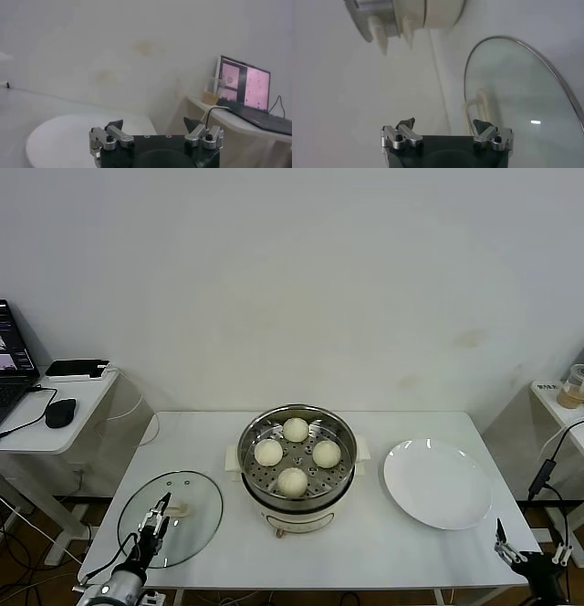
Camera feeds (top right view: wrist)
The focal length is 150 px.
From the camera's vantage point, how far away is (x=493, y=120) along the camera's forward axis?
0.319m

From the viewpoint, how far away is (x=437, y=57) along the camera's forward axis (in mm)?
617

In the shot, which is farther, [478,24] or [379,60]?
[379,60]

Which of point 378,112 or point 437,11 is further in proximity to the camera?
point 378,112

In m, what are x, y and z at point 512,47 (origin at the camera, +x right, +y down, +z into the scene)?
(0.111, -0.055, 0.224)

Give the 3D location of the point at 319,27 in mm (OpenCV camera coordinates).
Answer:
(-465, -224, 579)

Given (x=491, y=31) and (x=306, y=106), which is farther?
(x=306, y=106)

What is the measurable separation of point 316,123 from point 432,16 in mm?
604

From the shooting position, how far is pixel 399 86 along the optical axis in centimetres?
64.3

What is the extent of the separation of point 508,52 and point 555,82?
8.0cm

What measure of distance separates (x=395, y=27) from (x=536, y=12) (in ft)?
0.783

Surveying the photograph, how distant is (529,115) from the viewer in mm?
224

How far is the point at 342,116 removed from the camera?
595 mm

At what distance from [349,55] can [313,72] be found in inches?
5.68

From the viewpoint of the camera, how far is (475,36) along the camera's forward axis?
30.7 cm

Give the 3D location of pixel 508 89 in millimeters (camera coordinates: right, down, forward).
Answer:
(118, 8, 252)

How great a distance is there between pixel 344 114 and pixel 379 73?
0.687 feet

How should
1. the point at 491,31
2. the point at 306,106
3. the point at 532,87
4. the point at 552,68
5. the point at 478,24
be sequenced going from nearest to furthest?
the point at 552,68 → the point at 532,87 → the point at 491,31 → the point at 478,24 → the point at 306,106

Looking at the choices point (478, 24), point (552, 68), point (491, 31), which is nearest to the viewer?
point (552, 68)

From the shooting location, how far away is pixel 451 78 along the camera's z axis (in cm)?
51.7

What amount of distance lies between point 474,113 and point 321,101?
1.923 feet

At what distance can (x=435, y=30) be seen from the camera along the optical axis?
0.562 metres

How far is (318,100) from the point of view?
57.8 cm
